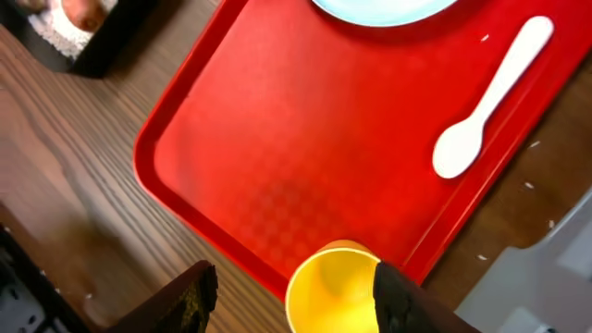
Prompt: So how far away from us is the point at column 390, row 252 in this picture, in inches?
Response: 10.6in

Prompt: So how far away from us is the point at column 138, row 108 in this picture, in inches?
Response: 12.9in

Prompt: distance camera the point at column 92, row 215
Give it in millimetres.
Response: 331mm

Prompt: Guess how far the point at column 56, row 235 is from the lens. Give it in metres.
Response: 0.339m

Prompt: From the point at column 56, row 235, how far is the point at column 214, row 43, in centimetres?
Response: 28.1cm

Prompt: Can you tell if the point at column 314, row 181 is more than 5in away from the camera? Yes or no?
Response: yes

